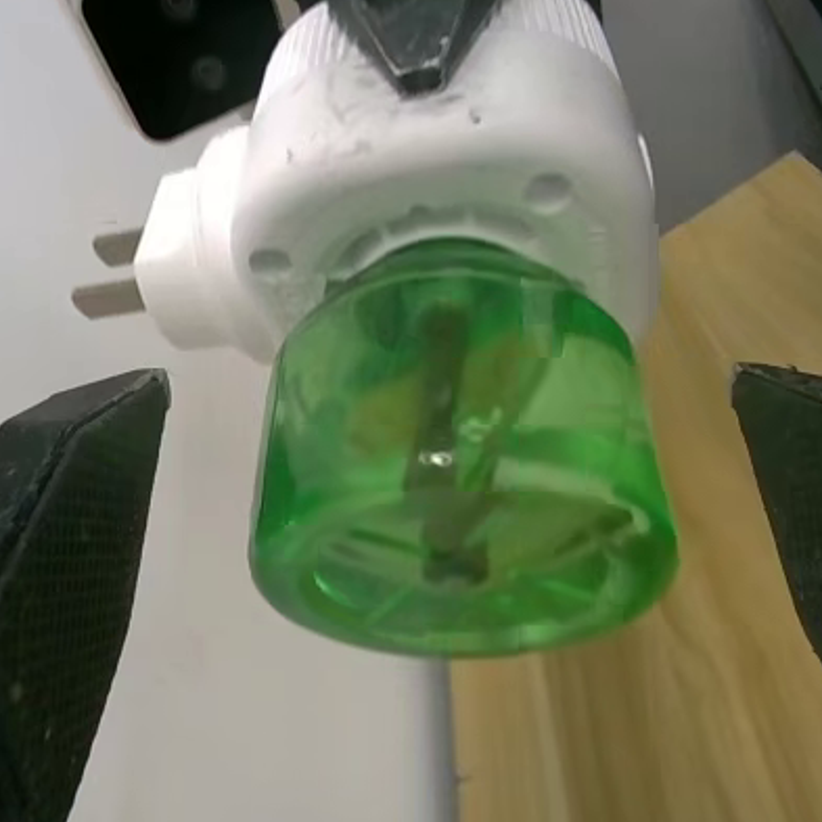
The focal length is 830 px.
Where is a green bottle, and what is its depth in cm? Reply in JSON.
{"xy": [461, 503], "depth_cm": 7.9}
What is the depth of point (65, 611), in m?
0.071
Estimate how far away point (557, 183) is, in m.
0.093
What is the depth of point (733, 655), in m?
0.326
